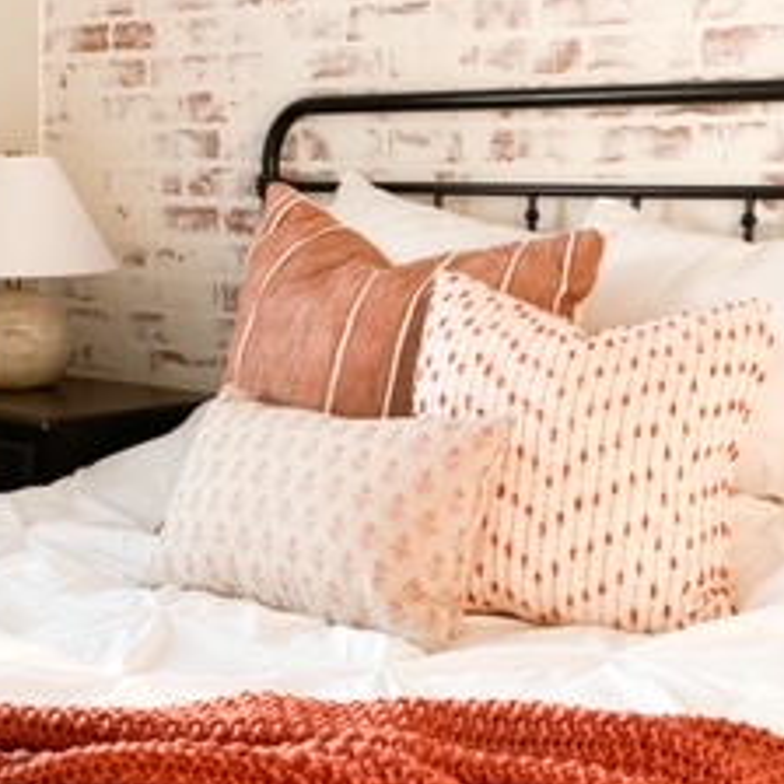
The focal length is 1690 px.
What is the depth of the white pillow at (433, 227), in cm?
247.3
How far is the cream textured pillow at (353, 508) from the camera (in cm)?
173.2
